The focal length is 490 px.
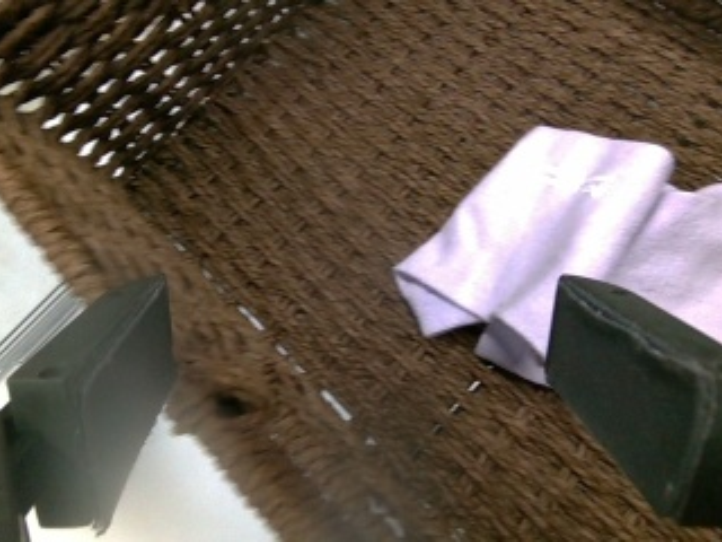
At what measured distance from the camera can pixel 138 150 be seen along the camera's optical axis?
228mm

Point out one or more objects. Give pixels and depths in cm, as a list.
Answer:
- folded white cloth (585, 245): 18.4 cm

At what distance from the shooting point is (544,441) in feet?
0.644

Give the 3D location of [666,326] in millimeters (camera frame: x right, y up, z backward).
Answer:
(45, -8, -77)

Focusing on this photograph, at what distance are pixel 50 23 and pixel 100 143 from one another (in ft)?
0.188

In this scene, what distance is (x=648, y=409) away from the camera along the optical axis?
0.243ft

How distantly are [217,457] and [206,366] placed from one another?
21 mm

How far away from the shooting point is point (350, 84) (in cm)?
24.8

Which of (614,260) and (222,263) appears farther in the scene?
(222,263)

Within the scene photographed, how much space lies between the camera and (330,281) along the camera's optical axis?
8.70 inches

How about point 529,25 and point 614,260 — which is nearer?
point 614,260

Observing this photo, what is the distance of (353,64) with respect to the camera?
250 mm

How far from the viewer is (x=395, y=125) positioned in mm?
239

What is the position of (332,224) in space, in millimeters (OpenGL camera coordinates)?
(-14, 21, -227)

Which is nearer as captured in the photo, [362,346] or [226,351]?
[226,351]

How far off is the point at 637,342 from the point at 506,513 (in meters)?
0.141

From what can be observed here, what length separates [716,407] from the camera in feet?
0.211

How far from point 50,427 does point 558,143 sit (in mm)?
198
